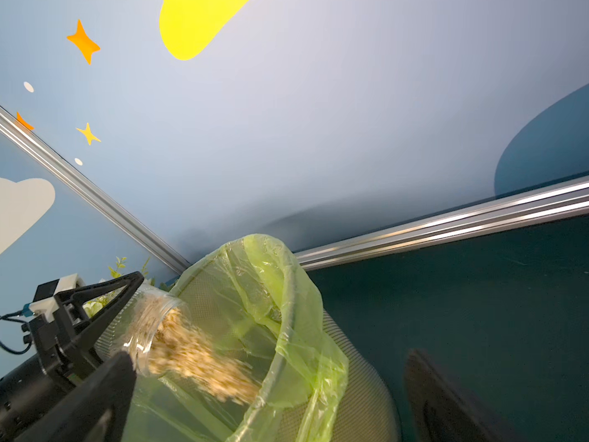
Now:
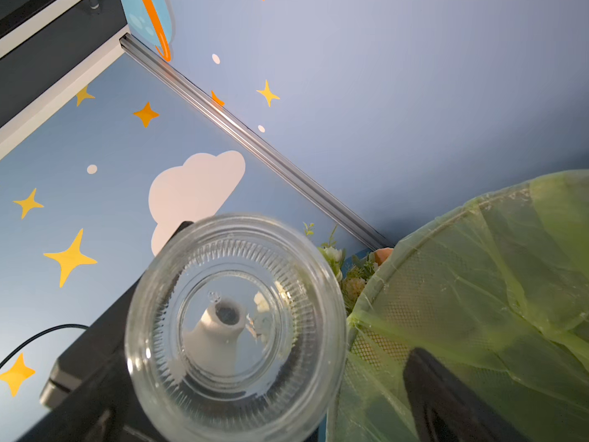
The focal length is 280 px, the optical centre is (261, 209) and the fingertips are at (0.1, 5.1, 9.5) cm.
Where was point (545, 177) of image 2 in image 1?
[249, 236]
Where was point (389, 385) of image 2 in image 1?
[170, 375]
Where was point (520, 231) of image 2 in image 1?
[243, 263]
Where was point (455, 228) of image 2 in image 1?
[215, 262]
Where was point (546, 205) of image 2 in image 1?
[249, 250]
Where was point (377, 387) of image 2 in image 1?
[160, 379]
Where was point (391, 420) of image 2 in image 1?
[167, 398]
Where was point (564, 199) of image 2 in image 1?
[254, 248]
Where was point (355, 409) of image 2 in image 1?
[142, 398]
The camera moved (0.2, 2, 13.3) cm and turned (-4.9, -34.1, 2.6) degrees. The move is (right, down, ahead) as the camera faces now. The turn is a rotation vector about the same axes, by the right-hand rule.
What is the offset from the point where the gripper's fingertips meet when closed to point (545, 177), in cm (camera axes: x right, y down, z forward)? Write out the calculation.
In image 1: (249, 236)
Lens distortion: small
Without the rotation = (249, 236) rotated by (4.9, 34.1, -2.6) degrees = (434, 210)
Shift in x = 434 − 545 = -111 px
Pixels from centre = 434 − 261 = 173 px
Depth = (focal length × move right − pixels from centre × move ahead) ÷ shift = (280 × 0.2 − 173 × 13.3) ÷ (-111) = (56 − 2300.9) ÷ (-111) = -2244.9 ÷ (-111) = 20.2 cm
Right of the camera ≈ 20.5 cm
Down from the camera ≈ -2.1 cm
Offset = (right, down, depth) − fingertips = (20.5, -2.1, 20.2) − (0.1, 5.1, 9.5) = (20.4, -7.2, 10.7) cm
Between the fingers? no
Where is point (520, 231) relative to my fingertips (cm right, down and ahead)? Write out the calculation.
In image 1: (243, 263)
Lens distortion: small
Without the rotation = (243, 263) rotated by (4.9, 34.1, -2.6) degrees = (427, 241)
Shift in x = 427 − 520 = -93 px
Pixels from centre = 427 − 261 = 166 px
Depth = (focal length × move right − pixels from centre × move ahead) ÷ shift = (280 × 0.2 − 166 × 13.3) ÷ (-93) = (56 − 2207.8) ÷ (-93) = -2151.8 ÷ (-93) = 23.1 cm
Right of the camera = (x − centre x) × depth ÷ focal length = (520 − 261) × 23.1 ÷ 280 = 21.4 cm
Down from the camera = (y − centre y) × depth ÷ focal length = (231 − 209) × 23.1 ÷ 280 = 1.8 cm
Offset = (right, down, depth) − fingertips = (21.4, 1.8, 23.1) − (0.1, 5.1, 9.5) = (21.3, -3.3, 13.6) cm
Between the fingers? no
